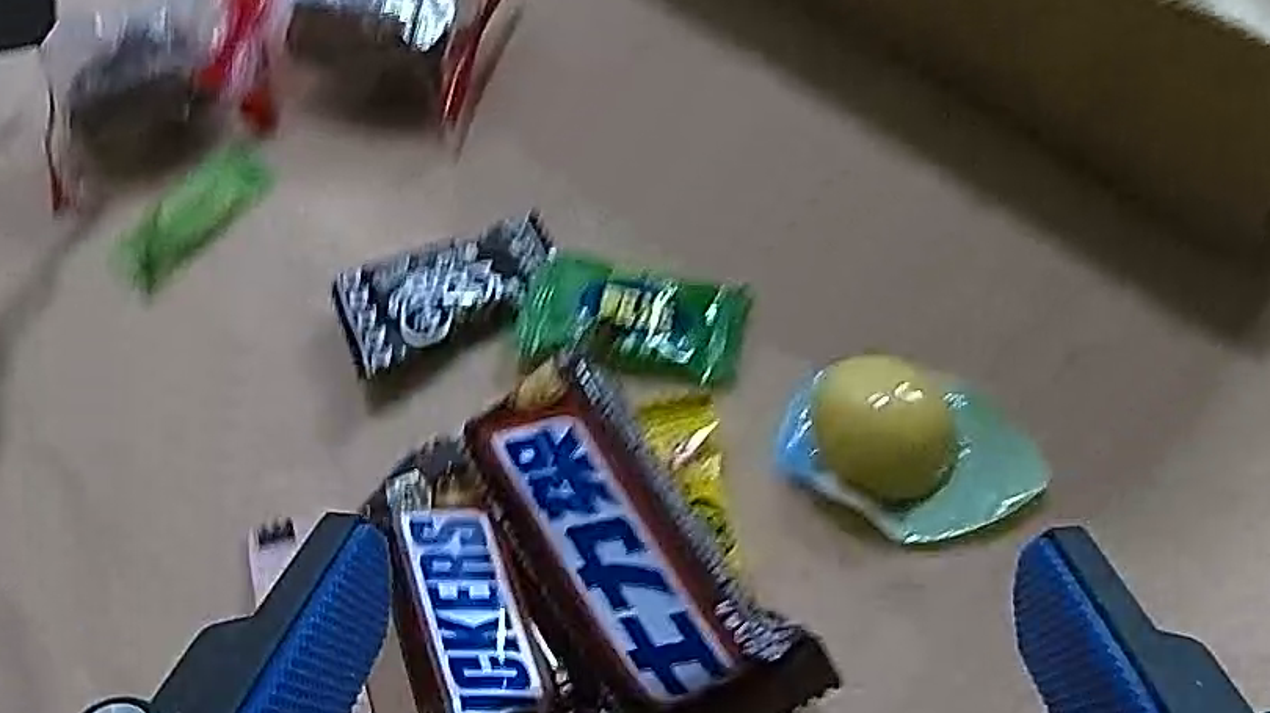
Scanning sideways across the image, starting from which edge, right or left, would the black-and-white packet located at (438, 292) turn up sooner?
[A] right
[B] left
B
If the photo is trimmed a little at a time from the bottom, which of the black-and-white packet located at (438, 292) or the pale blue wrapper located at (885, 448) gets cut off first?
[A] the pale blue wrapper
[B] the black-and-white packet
A
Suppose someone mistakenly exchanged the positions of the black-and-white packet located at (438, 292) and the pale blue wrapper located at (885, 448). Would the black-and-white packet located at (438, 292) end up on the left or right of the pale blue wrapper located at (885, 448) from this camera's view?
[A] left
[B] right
B
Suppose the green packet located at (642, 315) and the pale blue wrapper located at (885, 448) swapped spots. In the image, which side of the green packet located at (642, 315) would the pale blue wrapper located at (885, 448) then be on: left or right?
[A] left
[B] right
A
